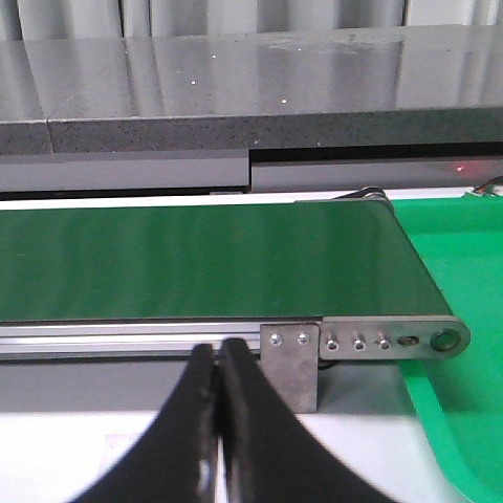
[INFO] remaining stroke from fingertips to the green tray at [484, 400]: 167 mm
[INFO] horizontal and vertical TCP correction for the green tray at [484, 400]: right 161 mm / down 134 mm
